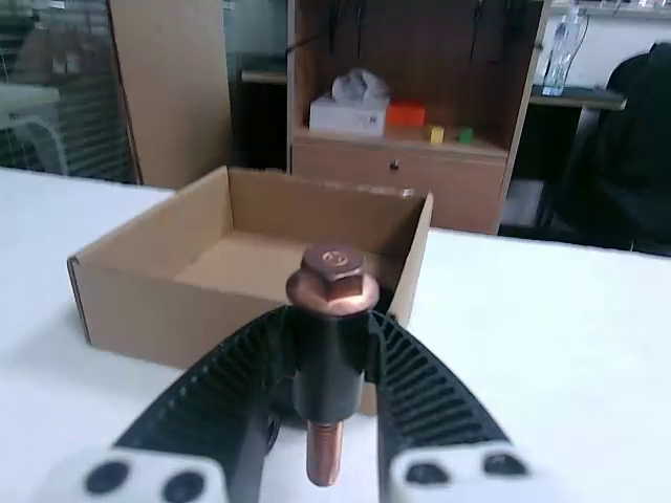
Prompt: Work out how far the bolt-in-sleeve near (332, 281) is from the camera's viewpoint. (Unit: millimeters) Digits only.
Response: 118

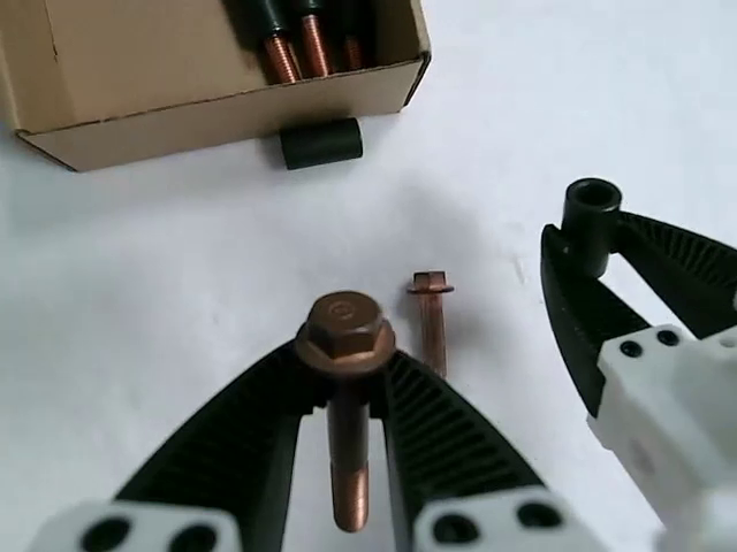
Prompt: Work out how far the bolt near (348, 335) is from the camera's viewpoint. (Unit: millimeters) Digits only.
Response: 116

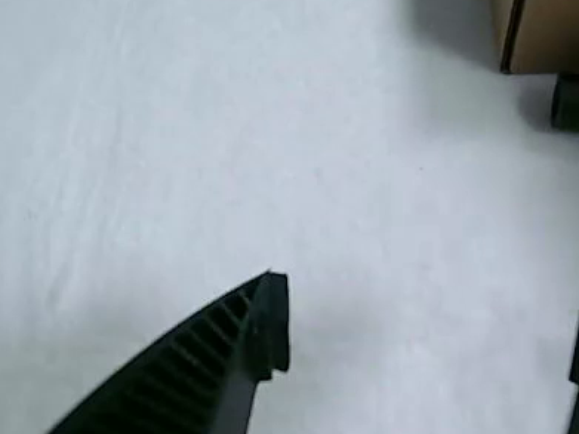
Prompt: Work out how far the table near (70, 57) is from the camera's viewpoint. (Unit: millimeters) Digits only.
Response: 257

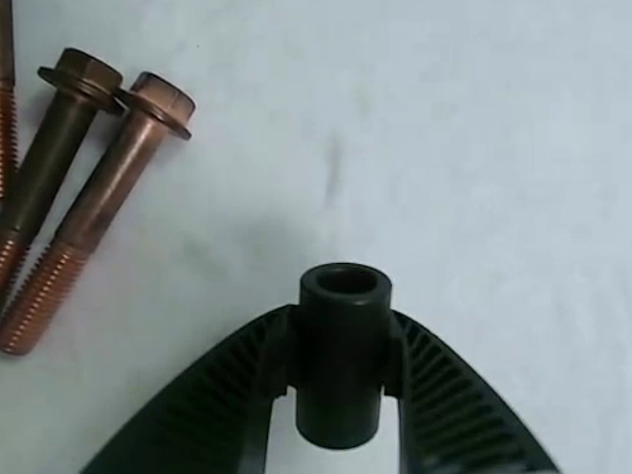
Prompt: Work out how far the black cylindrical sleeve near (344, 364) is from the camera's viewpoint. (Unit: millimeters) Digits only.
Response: 120

